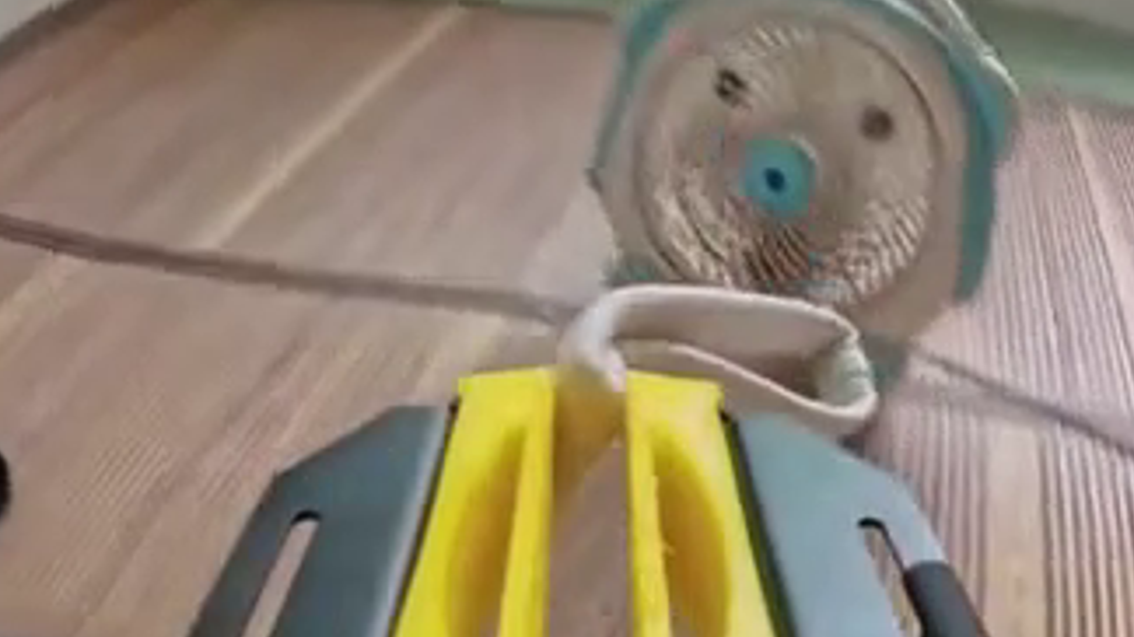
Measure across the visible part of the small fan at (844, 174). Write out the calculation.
Real span: about 27.2 cm
Endpoints: (605, 121), (991, 207)
Span in the image = sqrt((991 - 605)^2 + (207 - 121)^2) = 395 px
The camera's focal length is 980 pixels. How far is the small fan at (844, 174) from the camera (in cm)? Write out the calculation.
Depth = focal length * real span / span in the image = 980 * 27.2 / 395 = 67.5 cm
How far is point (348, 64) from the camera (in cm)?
115.2
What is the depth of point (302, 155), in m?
0.98
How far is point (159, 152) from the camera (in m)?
1.00
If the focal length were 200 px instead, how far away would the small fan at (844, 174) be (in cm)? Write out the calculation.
Depth = focal length * real span / span in the image = 200 * 27.2 / 395 = 13.8 cm
